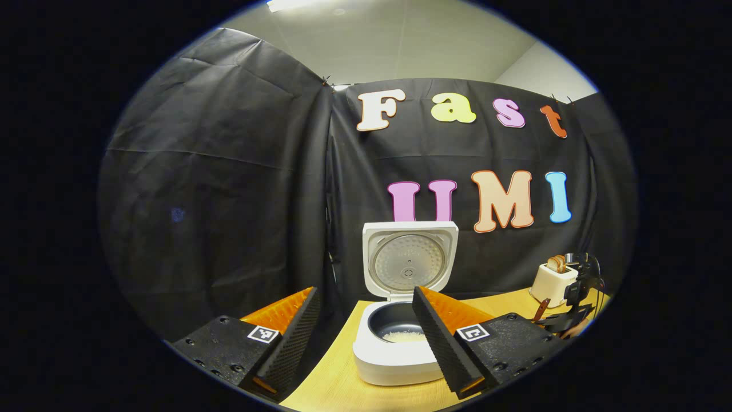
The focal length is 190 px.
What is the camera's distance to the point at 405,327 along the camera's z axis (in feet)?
1.35

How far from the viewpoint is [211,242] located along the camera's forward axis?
0.33 m

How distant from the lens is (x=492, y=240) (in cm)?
65.6

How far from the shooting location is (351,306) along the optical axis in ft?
2.68

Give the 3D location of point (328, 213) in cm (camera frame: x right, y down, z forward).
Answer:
(-17.1, 3.5, 85.2)

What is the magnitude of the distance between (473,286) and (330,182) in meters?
0.89

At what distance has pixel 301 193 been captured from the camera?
71.7 centimetres

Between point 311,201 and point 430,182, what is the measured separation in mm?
519

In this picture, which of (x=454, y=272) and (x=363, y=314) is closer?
(x=363, y=314)

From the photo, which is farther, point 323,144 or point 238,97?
point 323,144

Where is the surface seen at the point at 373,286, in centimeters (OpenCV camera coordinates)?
(2.4, 25.4, 46.9)

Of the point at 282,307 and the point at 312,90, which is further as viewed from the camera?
the point at 312,90

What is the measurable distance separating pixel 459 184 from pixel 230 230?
2.785 ft

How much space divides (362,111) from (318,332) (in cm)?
134.7

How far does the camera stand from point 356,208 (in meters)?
0.84

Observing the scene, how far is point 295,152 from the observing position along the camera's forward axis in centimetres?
67.0

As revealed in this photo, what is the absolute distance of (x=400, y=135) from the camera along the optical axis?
819mm

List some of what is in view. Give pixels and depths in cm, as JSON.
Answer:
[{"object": "booth wall", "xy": [229, 172], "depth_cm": 39.3}, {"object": "dark matt inner pot", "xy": [394, 324], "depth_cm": 42.0}]
